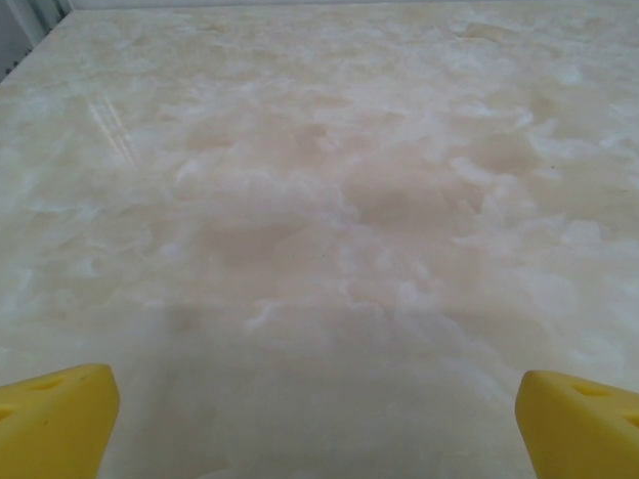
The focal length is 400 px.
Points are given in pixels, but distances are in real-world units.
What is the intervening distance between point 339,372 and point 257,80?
0.218m

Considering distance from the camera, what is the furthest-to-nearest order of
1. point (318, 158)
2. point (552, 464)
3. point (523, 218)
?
point (318, 158), point (523, 218), point (552, 464)

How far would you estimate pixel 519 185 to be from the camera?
0.692ft

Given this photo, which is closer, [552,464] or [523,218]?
[552,464]

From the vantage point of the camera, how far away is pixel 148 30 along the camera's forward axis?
0.347 meters

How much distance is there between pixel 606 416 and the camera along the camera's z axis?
70mm

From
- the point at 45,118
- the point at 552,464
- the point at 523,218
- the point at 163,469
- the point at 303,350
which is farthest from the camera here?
the point at 45,118

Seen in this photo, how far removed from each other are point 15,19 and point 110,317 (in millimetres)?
363

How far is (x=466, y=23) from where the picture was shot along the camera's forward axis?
326 mm

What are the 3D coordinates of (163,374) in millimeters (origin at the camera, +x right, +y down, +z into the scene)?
(-62, 53, 157)

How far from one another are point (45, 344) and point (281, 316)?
0.331ft

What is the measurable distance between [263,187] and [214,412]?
0.117 meters

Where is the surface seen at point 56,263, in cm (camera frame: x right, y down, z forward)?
(-12.9, 1.2, 19.3)

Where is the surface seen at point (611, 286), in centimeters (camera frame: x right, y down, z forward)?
(12.5, 2.0, 17.2)

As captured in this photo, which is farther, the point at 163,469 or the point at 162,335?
the point at 162,335

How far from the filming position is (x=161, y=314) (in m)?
0.174

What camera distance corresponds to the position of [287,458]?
137 millimetres

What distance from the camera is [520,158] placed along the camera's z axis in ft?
0.734

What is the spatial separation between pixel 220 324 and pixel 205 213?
0.217 ft

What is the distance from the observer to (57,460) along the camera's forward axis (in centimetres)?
7.4

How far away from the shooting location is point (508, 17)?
0.327m

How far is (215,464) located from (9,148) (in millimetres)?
242

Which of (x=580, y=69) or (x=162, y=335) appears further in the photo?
(x=580, y=69)
